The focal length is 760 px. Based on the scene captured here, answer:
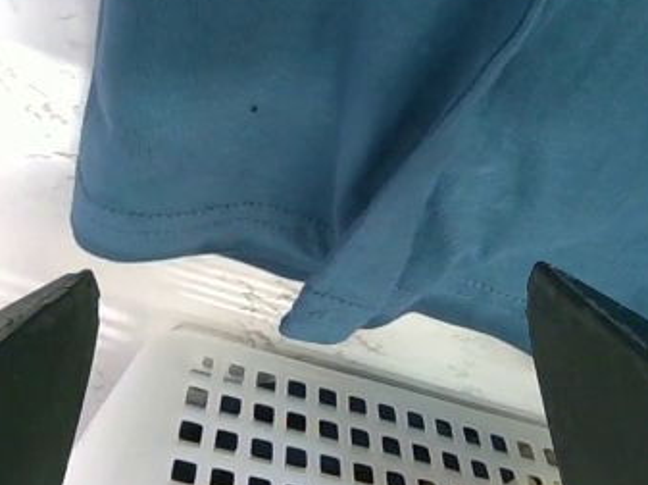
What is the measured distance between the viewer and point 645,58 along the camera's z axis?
6.66 inches

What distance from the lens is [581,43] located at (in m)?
0.167

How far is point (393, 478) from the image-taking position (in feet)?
0.753

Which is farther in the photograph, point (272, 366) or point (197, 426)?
point (272, 366)

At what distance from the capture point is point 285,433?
0.228 meters

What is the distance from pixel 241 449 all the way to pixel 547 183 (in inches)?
4.40

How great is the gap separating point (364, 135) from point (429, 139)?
1.8cm

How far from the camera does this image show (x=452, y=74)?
16.7 cm

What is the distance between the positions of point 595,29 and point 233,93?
0.083 m

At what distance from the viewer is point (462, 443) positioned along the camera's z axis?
0.255m

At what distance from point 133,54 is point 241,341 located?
12.9 centimetres

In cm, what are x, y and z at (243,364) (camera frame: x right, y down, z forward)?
(-2.6, 3.9, 24.7)

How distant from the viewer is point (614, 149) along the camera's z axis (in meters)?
0.186

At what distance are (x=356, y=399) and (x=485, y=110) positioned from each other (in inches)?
4.48

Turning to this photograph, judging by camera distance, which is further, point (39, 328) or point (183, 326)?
point (183, 326)

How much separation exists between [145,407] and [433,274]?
3.59 inches

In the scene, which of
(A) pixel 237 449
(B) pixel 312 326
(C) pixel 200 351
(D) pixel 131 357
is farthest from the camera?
(D) pixel 131 357

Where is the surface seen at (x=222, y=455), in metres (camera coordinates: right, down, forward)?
(-0.028, 0.059, 0.213)

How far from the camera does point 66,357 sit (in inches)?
5.17

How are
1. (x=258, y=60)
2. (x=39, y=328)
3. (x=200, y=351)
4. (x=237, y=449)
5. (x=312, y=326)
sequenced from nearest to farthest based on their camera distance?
(x=39, y=328), (x=258, y=60), (x=312, y=326), (x=237, y=449), (x=200, y=351)

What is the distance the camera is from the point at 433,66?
16.6cm

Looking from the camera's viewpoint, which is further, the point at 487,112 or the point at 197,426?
the point at 197,426

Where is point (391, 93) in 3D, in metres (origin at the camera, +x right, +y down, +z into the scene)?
(0.015, -0.034, 0.171)
